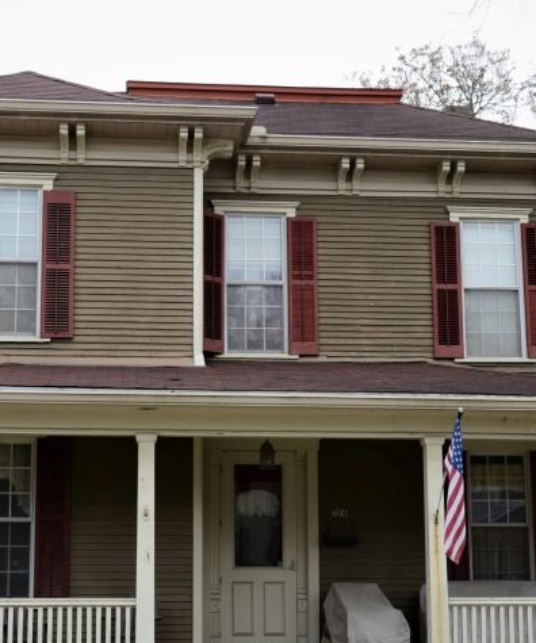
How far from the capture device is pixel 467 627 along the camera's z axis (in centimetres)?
1079

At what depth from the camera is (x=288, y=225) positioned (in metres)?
13.0

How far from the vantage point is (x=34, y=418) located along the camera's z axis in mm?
10445

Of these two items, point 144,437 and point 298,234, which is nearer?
point 144,437

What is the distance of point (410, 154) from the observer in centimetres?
1304

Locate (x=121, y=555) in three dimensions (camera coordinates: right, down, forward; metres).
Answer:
(-1.49, 2.38, 11.71)

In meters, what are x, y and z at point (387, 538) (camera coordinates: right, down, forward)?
(1.28, 2.32, 12.40)

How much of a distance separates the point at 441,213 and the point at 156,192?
3.30 metres

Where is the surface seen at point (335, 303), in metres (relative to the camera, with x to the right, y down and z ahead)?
(0.75, -0.20, 12.93)

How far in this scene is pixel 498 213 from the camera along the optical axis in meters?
13.3

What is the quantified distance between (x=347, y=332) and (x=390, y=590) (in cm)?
284

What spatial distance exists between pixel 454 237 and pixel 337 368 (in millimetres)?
2181

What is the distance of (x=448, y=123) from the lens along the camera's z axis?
1453 cm

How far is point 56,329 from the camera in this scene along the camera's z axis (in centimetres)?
1197

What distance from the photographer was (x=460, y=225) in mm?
13263

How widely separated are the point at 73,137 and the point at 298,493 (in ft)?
14.7

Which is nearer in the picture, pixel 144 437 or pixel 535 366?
pixel 144 437

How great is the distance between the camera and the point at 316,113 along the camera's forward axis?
15.2 meters

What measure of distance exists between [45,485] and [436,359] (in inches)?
176

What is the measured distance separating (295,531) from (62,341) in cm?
318
